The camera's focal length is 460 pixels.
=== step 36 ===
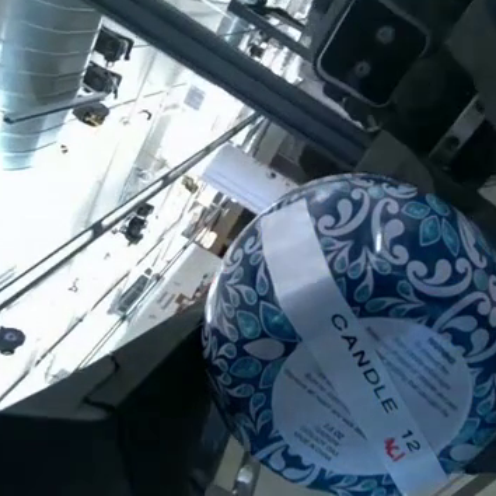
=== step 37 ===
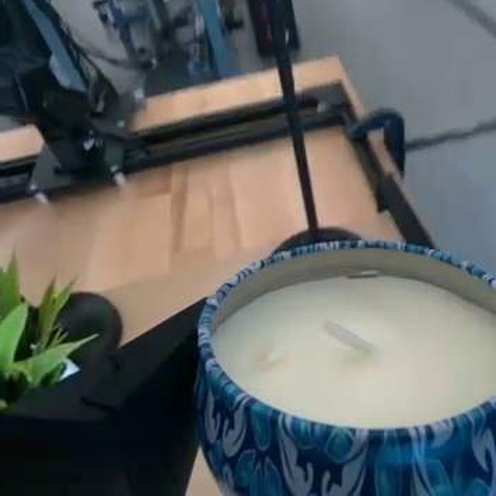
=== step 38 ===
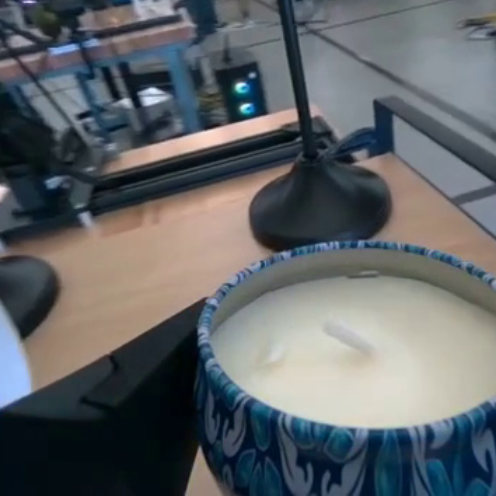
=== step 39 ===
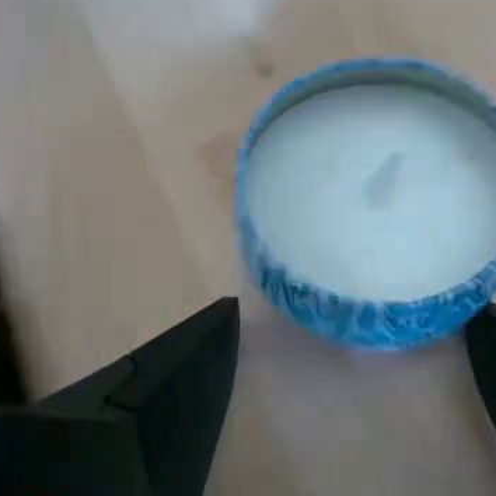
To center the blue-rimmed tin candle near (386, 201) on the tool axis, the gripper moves 0.004 meters to the right and 0.030 meters up.
